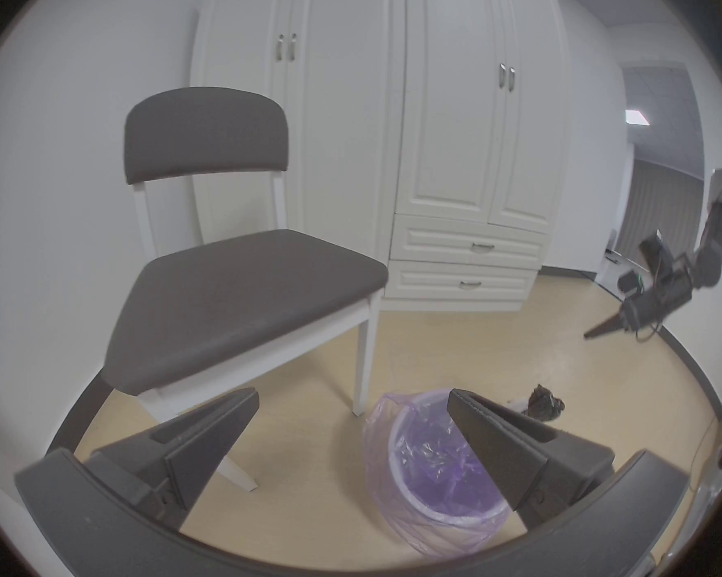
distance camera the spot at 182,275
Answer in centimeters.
I'd say 26.9cm.
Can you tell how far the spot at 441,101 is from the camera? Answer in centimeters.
Around 55.7cm.
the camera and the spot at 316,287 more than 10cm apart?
Yes.
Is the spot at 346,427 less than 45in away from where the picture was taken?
Yes.
